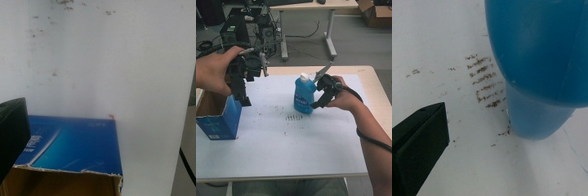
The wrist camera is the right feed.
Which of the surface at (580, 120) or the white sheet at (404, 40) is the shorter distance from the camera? The surface at (580, 120).
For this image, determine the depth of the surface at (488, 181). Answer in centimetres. ~17.4 centimetres.
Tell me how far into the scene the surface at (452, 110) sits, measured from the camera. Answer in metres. ~0.203 metres.
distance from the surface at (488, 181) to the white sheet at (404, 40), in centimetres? ~20.0 centimetres.
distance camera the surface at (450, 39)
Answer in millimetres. ~233 millimetres.
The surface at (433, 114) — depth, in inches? ~3.3 inches.
